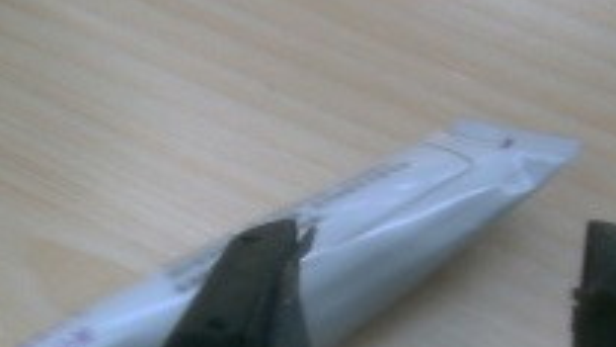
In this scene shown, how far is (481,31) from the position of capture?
0.18m

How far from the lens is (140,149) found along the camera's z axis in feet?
0.57

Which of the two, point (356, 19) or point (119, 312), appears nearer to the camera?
point (119, 312)

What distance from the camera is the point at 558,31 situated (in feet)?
0.60

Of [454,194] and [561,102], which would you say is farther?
[561,102]

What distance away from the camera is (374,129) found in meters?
0.17

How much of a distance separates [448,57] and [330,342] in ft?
0.31

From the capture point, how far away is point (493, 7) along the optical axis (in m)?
0.19

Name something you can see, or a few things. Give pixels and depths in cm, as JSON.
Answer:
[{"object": "tube", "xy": [374, 247], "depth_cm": 10.8}]

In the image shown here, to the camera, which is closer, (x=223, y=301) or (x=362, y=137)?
(x=223, y=301)

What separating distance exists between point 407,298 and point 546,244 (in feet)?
0.12

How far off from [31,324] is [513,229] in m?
0.12

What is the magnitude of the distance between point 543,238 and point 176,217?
3.63 inches

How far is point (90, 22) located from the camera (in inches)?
7.65

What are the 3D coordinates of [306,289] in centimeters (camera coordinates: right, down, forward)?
(0.0, 1.9, 10.6)

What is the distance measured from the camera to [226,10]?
0.633ft

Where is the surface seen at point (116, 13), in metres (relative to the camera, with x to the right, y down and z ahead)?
(-0.054, -0.045, 0.195)

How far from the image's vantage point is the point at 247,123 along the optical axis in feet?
0.58
